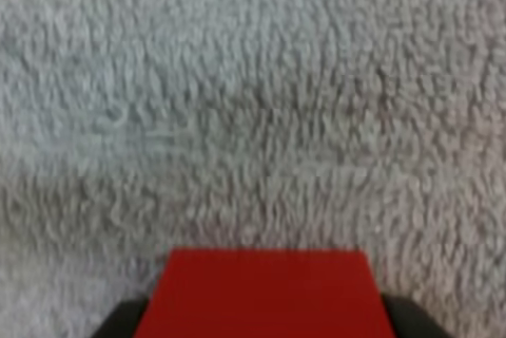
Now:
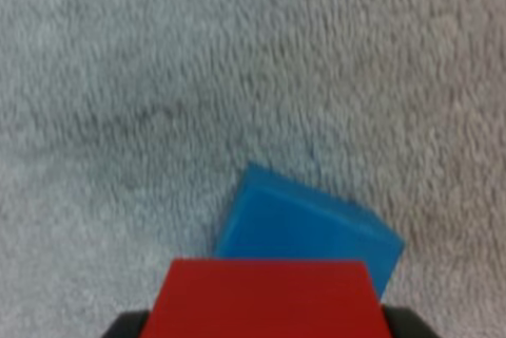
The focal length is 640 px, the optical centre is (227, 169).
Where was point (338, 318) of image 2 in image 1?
on the gripper
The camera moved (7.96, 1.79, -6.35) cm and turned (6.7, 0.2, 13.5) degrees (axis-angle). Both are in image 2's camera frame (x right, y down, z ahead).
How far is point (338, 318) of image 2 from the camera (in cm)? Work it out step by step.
In image 1: it moves with the camera, so can't triangulate
Depth ≈ 10.0 cm
